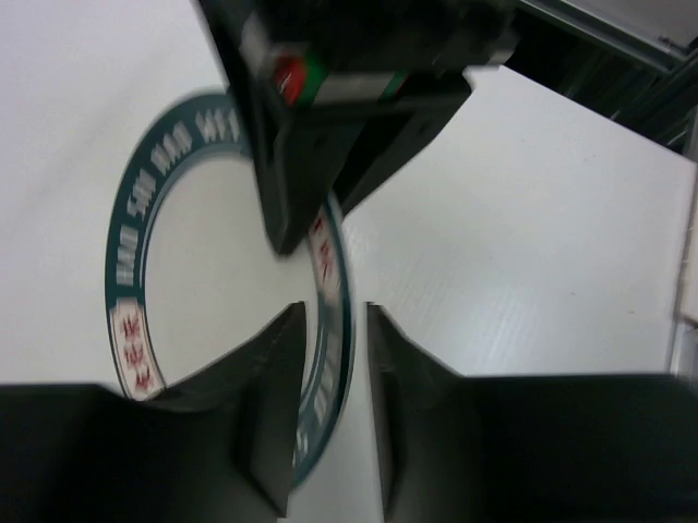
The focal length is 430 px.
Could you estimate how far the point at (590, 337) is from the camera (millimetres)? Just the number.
291
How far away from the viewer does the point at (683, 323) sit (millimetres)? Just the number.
307
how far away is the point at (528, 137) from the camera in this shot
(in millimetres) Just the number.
338
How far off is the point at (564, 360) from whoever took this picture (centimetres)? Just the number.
28.3
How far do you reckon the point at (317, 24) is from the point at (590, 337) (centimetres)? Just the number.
28.6
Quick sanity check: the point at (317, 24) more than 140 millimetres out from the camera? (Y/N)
N
